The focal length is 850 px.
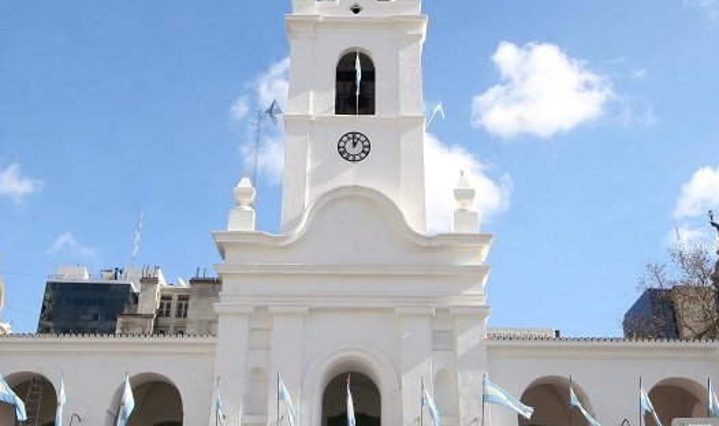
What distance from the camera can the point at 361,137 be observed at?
89.2 ft

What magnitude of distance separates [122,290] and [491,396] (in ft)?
135

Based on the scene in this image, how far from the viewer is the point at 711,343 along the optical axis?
916 inches

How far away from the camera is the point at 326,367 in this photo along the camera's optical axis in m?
23.5

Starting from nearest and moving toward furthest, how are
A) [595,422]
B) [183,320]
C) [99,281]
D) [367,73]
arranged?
[595,422] < [367,73] < [183,320] < [99,281]

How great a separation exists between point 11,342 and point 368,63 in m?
14.2

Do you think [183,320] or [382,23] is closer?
[382,23]

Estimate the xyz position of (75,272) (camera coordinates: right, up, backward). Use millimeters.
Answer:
(-20253, -4237, -60698)

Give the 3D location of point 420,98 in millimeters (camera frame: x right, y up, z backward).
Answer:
(1996, 3749, -27758)

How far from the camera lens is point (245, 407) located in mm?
22969

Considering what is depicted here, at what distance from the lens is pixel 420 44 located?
2883 centimetres

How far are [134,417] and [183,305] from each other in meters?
21.9

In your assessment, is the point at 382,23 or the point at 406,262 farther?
the point at 382,23

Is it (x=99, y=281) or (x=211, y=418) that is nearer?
(x=211, y=418)

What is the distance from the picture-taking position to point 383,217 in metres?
25.1

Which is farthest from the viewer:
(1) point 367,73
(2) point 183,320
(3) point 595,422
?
(2) point 183,320

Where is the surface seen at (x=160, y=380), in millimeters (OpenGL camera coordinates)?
(-5774, -4857, -24723)

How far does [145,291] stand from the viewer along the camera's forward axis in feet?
152

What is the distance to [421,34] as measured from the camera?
2889 cm

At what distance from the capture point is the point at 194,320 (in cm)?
4483

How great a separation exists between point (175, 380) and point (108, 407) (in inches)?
75.7

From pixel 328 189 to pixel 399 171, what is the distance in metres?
2.30

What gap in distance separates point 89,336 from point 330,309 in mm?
6788
